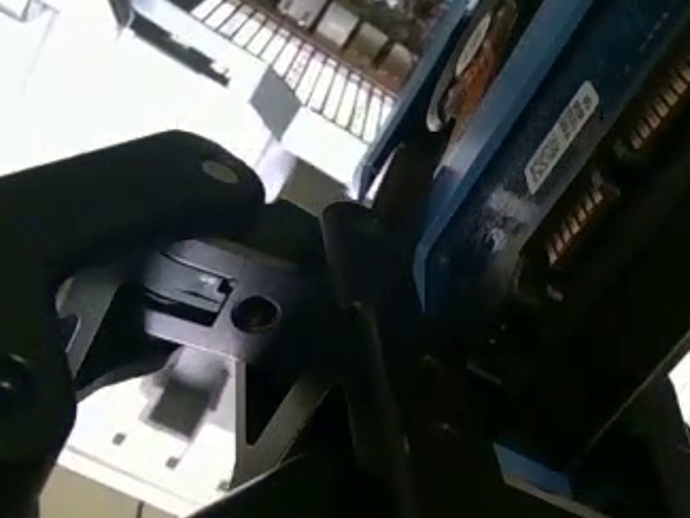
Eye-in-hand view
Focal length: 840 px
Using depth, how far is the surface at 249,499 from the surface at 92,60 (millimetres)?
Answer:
Approximately 430 mm.
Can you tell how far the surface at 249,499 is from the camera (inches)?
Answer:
It's about 2.9 in away.
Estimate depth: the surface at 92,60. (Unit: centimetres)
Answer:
Roughly 46.6 cm from the viewpoint.
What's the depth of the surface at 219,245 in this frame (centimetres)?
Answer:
Roughly 10.2 cm from the viewpoint.
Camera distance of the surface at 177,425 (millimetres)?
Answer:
Roughly 561 mm.
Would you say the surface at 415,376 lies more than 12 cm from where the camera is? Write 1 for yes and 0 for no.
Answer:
0
